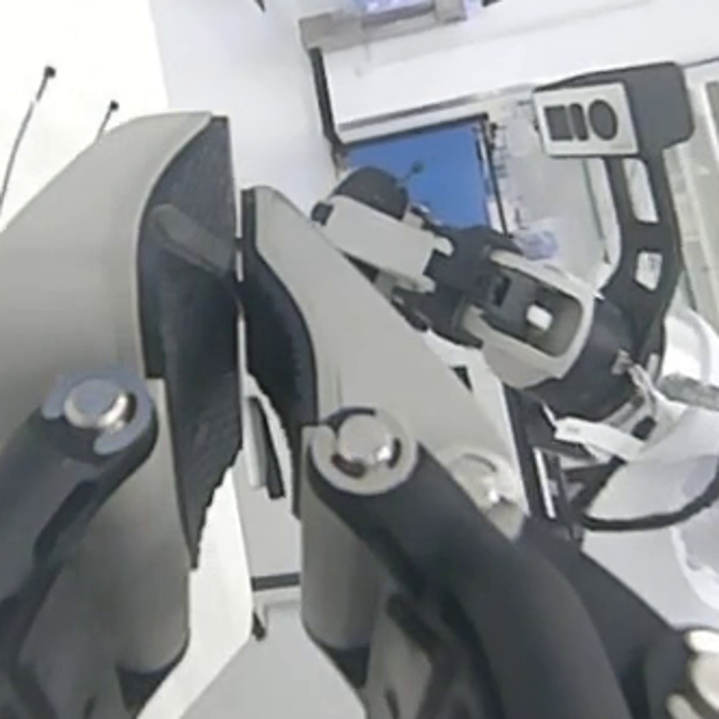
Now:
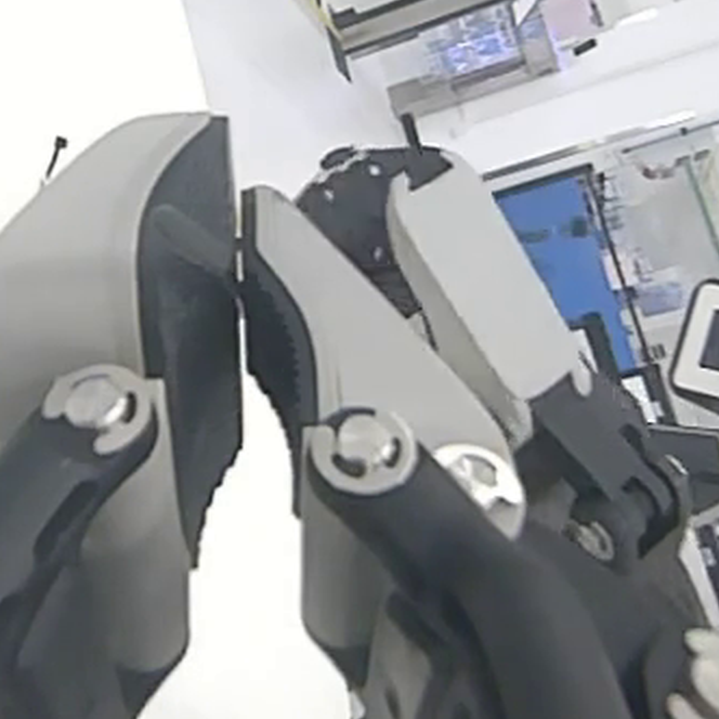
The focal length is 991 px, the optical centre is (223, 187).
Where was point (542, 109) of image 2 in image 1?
[446, 56]
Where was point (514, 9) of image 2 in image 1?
out of view
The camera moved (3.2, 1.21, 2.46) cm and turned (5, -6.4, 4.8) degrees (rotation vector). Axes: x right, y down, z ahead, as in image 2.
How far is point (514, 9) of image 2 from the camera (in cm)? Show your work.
Same point in image 1: out of view, so can't triangulate
Depth by eye ≈ 422.2 cm
